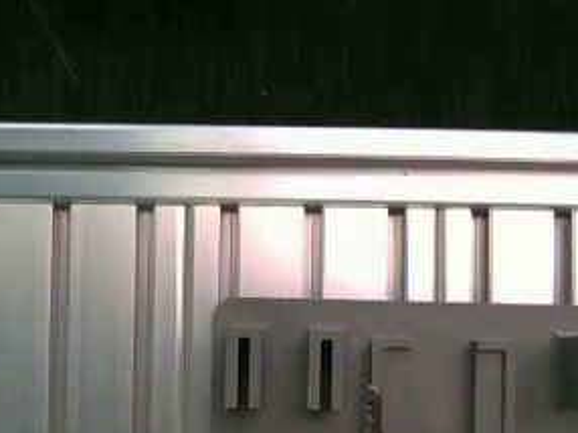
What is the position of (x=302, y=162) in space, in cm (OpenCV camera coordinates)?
(0.6, -2.4, 38.8)

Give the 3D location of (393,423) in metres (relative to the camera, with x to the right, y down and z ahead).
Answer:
(0.047, 0.093, 0.352)

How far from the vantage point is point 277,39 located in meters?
1.248

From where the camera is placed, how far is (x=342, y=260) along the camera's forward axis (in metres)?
0.378

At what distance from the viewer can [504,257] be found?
37.7 centimetres

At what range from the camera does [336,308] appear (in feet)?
1.206

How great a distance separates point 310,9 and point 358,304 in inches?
37.53

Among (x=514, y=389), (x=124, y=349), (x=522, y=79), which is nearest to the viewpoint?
(x=514, y=389)

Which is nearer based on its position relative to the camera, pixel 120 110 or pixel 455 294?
pixel 455 294

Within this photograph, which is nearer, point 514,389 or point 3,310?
point 514,389

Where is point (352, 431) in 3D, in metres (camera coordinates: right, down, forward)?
(0.029, 0.098, 0.357)

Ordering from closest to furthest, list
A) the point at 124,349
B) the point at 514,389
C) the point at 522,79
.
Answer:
the point at 514,389 < the point at 124,349 < the point at 522,79

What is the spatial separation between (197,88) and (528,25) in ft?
1.665

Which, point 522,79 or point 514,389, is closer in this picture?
point 514,389

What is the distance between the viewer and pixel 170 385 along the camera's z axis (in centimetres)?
37.0

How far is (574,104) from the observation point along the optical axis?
122.1 centimetres

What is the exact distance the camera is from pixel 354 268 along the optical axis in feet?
1.238

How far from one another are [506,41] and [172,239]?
977mm

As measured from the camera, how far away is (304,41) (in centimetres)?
124.7

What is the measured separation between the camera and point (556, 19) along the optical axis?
124.6 centimetres

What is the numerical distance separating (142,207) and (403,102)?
88.7cm

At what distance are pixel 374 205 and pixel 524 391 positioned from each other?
0.366 ft

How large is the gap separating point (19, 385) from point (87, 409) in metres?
0.034
